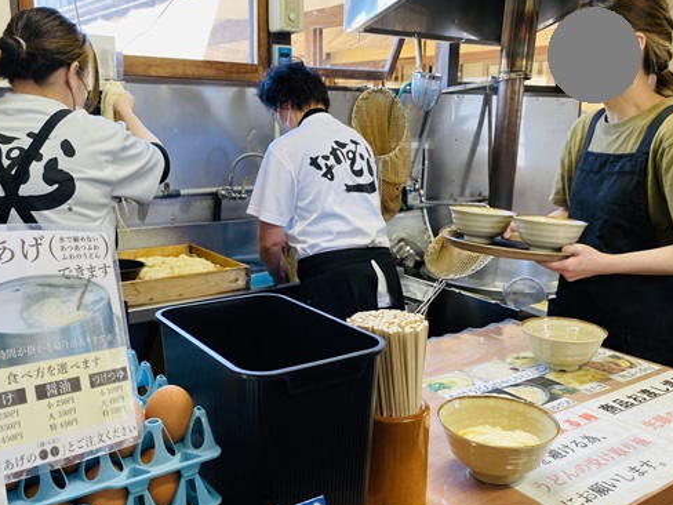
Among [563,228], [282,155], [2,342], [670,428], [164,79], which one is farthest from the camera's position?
[164,79]

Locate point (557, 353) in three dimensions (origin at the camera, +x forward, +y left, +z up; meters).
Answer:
(1.47, -0.54, -0.25)

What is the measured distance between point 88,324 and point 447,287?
255 cm

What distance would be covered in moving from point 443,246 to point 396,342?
2029mm

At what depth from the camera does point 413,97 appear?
3.54 meters

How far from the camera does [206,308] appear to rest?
0.97m

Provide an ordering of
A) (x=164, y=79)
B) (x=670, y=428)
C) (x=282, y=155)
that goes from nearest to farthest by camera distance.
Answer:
(x=670, y=428), (x=282, y=155), (x=164, y=79)

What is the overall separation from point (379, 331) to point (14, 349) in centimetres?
49

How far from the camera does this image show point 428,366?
1.54 m

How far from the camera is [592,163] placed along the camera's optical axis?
190 centimetres

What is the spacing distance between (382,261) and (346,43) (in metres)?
1.81

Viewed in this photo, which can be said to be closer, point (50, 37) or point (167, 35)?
point (50, 37)

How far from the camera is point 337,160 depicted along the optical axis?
7.57 ft

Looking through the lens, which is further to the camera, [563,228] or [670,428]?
[563,228]

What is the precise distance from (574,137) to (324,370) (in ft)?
5.60

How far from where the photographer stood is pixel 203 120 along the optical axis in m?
2.99

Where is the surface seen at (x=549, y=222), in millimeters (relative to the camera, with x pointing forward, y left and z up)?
(1479, -524, 73)

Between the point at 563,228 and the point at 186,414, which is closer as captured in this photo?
the point at 186,414

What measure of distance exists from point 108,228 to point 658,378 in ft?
4.64

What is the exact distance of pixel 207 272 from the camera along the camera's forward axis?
7.35ft

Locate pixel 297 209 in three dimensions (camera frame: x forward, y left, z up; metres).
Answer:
(2.35, 0.16, 0.17)

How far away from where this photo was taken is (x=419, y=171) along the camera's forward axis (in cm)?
374

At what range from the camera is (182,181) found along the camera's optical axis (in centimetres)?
295
